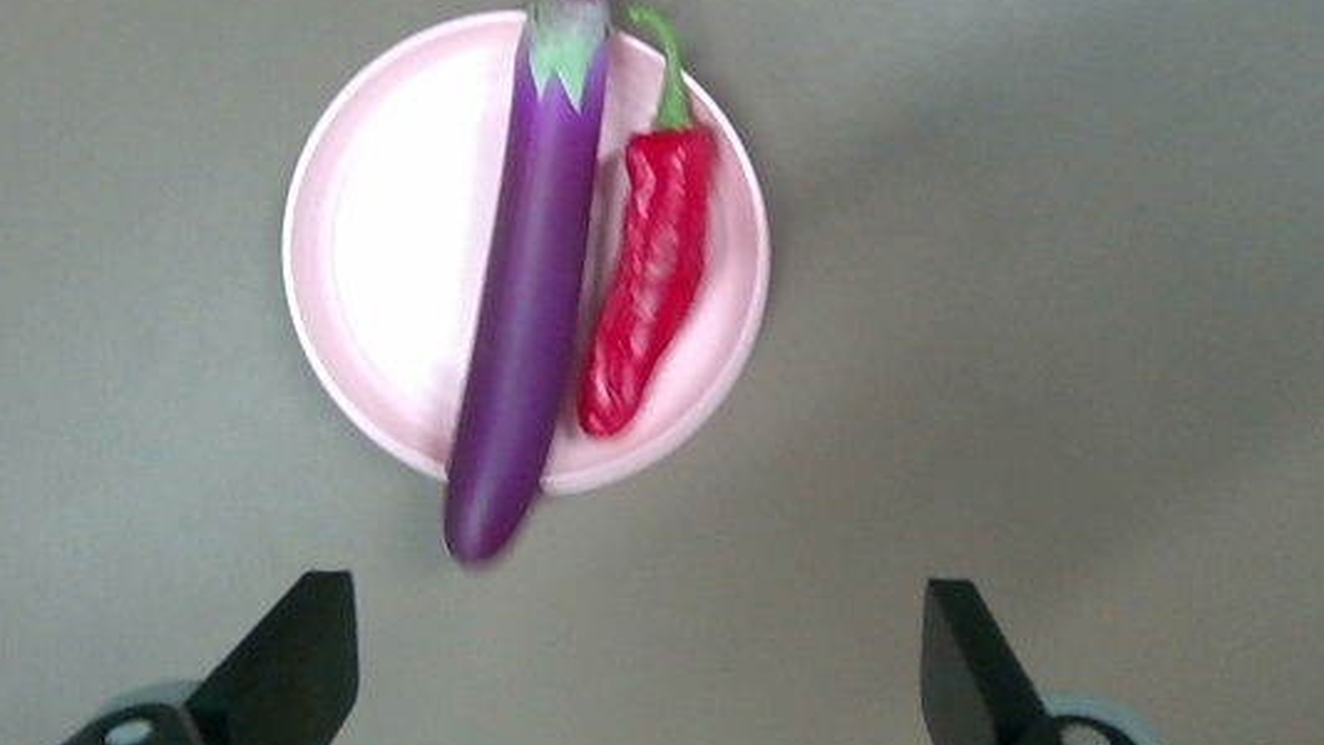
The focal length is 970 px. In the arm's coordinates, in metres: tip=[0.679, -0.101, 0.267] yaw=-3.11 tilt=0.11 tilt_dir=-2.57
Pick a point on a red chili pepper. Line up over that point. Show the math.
Red chili pepper: at (659, 254)
Going straight down, the gripper lands at: (624, 405)
Error right in the image ≈ 0.016 m
Error up in the image ≈ 0.063 m
Image right, in the arm's axes = (cos(yaw), sin(yaw)) = (cos(-3.11), sin(-3.11)) = (-1.000, -0.032)
Image up, in the arm's axes = (-sin(yaw), cos(yaw)) = (0.032, -1.000)
Move = error right × image right + error up × image up = 0.016 × (-1.000, -0.032) + 0.063 × (0.032, -1.000) = (-0.014, -0.064) m
Target = tip + move = (0.679, -0.101) + (-0.014, -0.064) = (0.665, -0.165) m
Length of the move = √((-0.014)² + (-0.064)²) = 0.066 m
Lined up to begin with (within 0.02 m)? 0.066 ≥ 0.02, so no
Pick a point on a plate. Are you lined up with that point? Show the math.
Plate: at (401, 162)
Going straight down, the gripper lands at: (624, 405)
Error right in the image ≈ -0.092 m
Error up in the image ≈ 0.104 m
Image right, in the arm's axes = (cos(yaw), sin(yaw)) = (cos(-3.11), sin(-3.11)) = (-1.000, -0.032)
Image up, in the arm's axes = (-sin(yaw), cos(yaw)) = (0.032, -1.000)
Move = error right × image right + error up × image up = -0.092 × (-1.000, -0.032) + 0.104 × (0.032, -1.000) = (0.095, -0.101) m
Target = tip + move = (0.679, -0.101) + (0.095, -0.101) = (0.774, -0.202) m
Length of the move = √(0.095² + (-0.101)²) = 0.139 m
Lined up (within 0.02 m)? 0.139 ≥ 0.02, so no
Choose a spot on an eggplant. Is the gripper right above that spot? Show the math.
Eggplant: at (522, 358)
Going straight down, the gripper lands at: (624, 405)
Error right in the image ≈ -0.038 m
Error up in the image ≈ 0.024 m
Image right, in the arm's axes = (cos(yaw), sin(yaw)) = (cos(-3.11), sin(-3.11)) = (-1.000, -0.032)
Image up, in the arm's axes = (-sin(yaw), cos(yaw)) = (0.032, -1.000)
Move = error right × image right + error up × image up = -0.038 × (-1.000, -0.032) + 0.024 × (0.032, -1.000) = (0.039, -0.023) m
Target = tip + move = (0.679, -0.101) + (0.039, -0.023) = (0.718, -0.124) m
Length of the move = √(0.039² + (-0.023)²) = 0.045 m
Lined up (within 0.02 m)? 0.045 ≥ 0.02, so no
